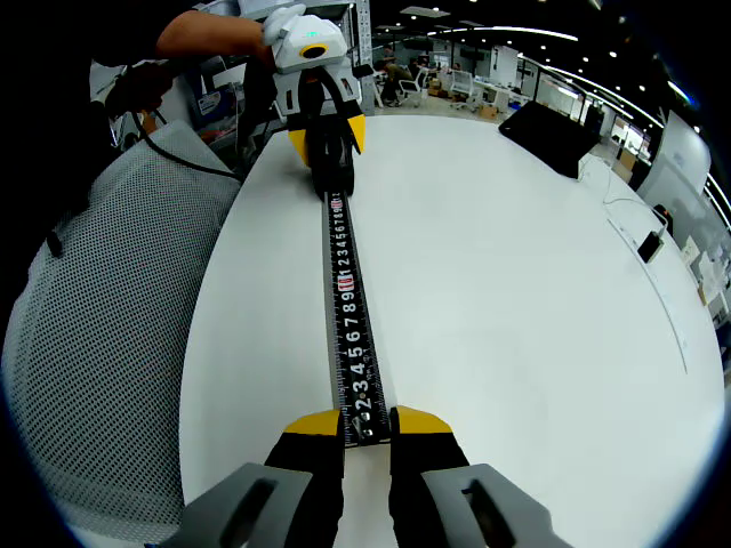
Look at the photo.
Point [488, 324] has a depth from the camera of 15.5 centimetres.
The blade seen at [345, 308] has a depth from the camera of 15.9 centimetres.
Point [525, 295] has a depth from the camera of 16.7 centimetres.
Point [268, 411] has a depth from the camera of 12.7 centimetres.
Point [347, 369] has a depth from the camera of 13.2 centimetres.
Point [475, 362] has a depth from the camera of 14.1 centimetres.
